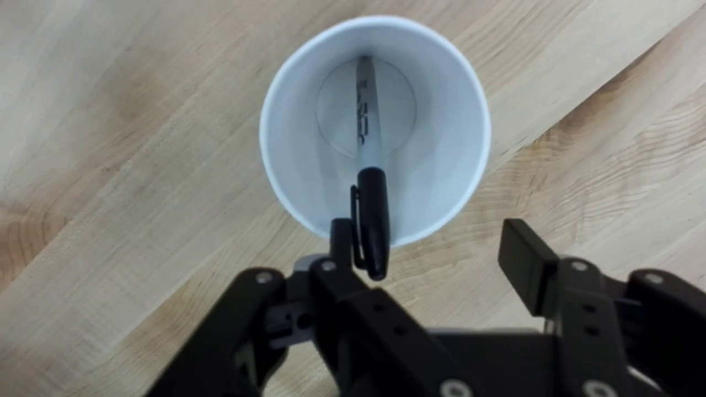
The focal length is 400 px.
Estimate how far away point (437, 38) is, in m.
0.141
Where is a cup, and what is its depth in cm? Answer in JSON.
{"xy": [434, 116], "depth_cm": 20.7}
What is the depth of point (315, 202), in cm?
17.5
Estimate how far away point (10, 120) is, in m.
0.256
